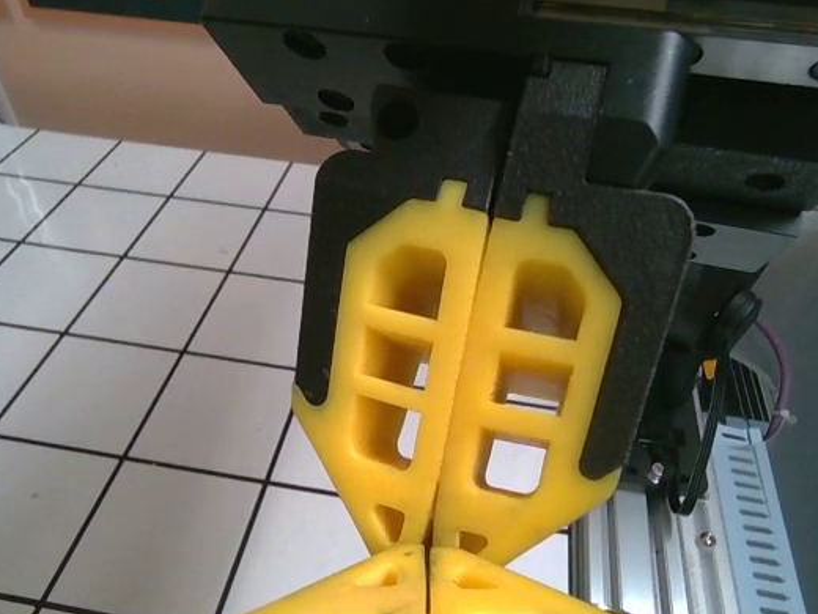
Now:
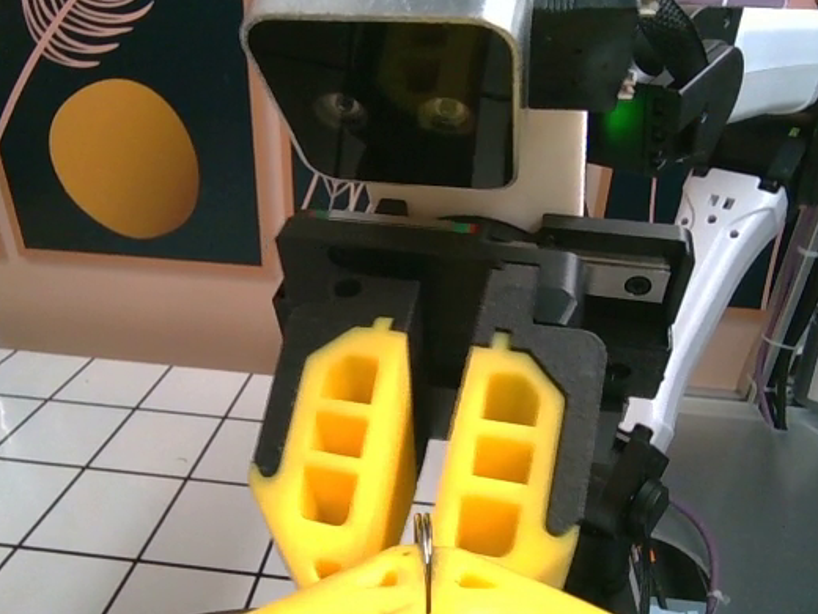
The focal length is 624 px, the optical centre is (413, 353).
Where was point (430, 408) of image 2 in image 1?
moved
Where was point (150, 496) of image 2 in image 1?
[191, 288]
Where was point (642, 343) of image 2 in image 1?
moved
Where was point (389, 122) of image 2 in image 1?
moved
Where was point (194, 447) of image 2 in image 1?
[234, 239]
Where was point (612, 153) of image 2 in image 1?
out of view
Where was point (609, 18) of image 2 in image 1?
moved
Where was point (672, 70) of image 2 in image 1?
out of view
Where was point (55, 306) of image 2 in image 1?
[74, 80]
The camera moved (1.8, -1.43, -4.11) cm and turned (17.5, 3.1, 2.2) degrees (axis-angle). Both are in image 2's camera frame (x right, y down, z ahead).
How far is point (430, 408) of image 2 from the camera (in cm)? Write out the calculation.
Match in image 1: it moved, so can't triangulate
Depth by eye: about 16.9 cm
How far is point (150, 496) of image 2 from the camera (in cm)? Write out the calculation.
Match in image 1: (191, 288)
Lens distortion: small
Corrected for the turn = (191, 288) rotated by (-17.5, -3.1, -2.2) degrees = (149, 491)
Disparity in y = 491 - 496 = -5 px, too small to triangulate
Depth by eye: about 55.6 cm
